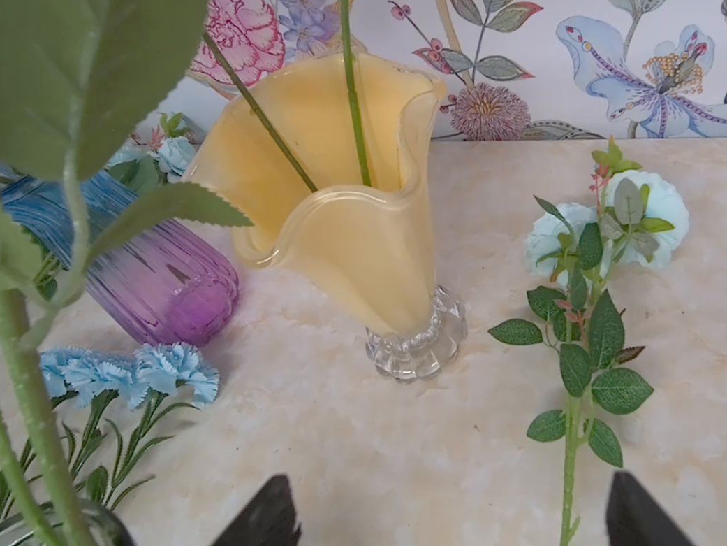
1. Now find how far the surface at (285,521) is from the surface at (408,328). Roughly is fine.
~26 centimeters
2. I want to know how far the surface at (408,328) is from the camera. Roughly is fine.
Around 36 centimeters.
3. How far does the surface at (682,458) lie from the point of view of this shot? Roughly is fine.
30 centimeters from the camera.
